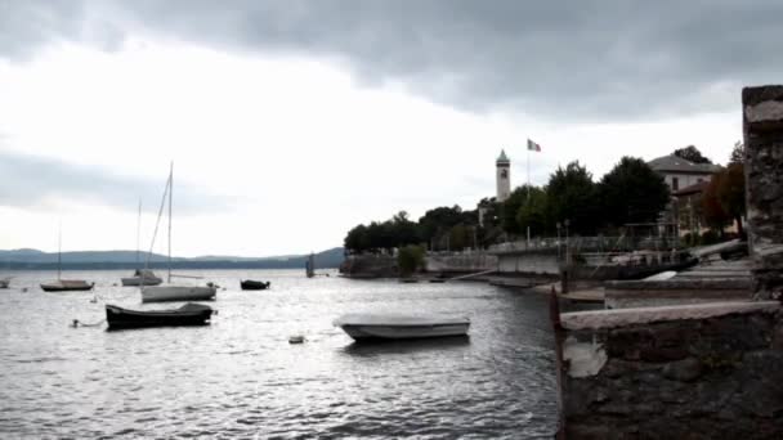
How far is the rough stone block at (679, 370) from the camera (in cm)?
609.4
